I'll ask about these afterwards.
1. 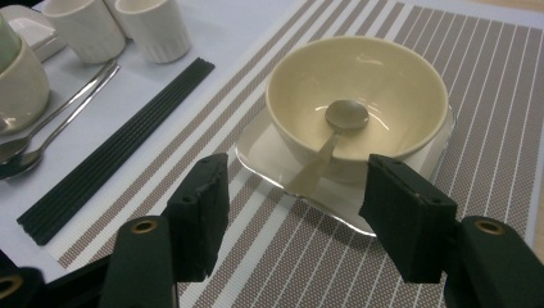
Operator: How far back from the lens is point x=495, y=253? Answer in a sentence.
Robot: Point x=495, y=253 is at a depth of 57 mm.
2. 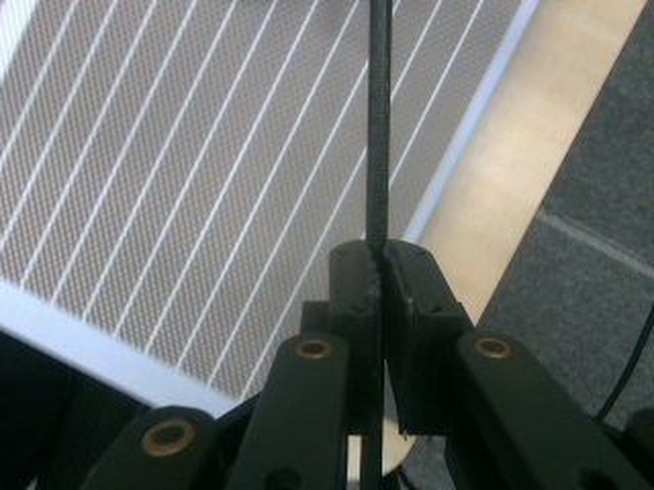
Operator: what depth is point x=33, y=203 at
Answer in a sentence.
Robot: The z-distance from the camera to point x=33, y=203 is 162 mm.
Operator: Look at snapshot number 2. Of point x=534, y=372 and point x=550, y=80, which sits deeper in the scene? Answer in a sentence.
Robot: Comparing point x=550, y=80 and point x=534, y=372, the more distant object is point x=550, y=80.
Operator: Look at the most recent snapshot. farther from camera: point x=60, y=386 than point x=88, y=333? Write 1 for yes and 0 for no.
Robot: 1
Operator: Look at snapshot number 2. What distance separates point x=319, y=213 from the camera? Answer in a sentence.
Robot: Point x=319, y=213 sits 160 mm from the camera.
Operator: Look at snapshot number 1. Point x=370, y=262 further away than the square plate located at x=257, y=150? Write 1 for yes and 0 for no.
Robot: 0
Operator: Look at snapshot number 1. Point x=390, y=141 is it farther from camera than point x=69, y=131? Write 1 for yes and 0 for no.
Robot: 0
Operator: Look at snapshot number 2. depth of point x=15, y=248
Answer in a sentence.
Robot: In camera coordinates, point x=15, y=248 has a depth of 163 mm.
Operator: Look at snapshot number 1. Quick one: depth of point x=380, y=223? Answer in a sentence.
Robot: Measured from the camera, point x=380, y=223 is 89 mm away.
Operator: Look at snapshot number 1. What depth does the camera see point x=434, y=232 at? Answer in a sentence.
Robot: The distance between the lens and point x=434, y=232 is 70 mm.
